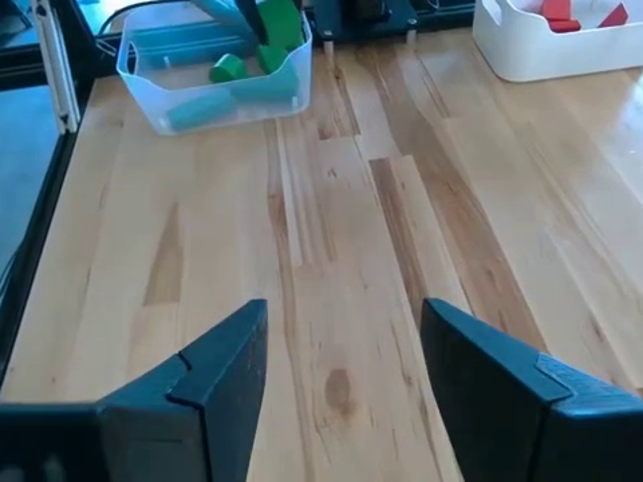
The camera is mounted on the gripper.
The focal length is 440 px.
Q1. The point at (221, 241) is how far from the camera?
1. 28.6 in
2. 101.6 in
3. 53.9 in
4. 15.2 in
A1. 4. 15.2 in

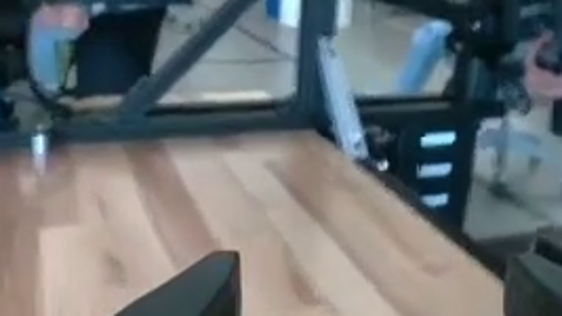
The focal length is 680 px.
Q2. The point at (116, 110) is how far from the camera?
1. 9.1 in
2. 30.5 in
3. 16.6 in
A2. 2. 30.5 in

